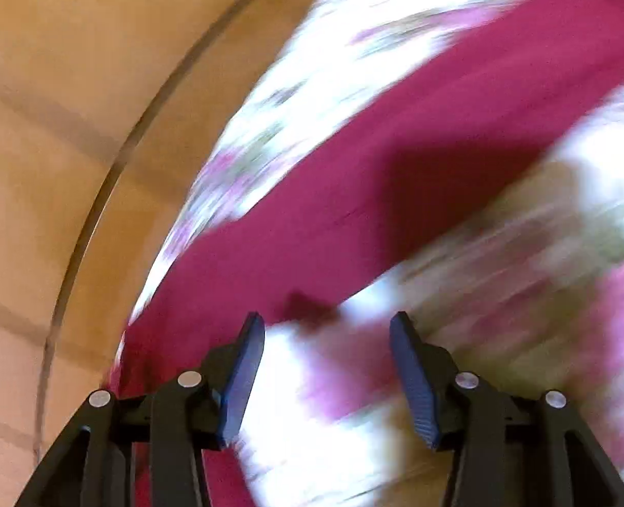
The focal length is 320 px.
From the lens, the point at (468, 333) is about 94 millimetres away.
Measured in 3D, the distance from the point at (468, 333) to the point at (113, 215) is 525 millimetres.
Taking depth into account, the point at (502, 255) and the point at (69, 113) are 557 millimetres apart.
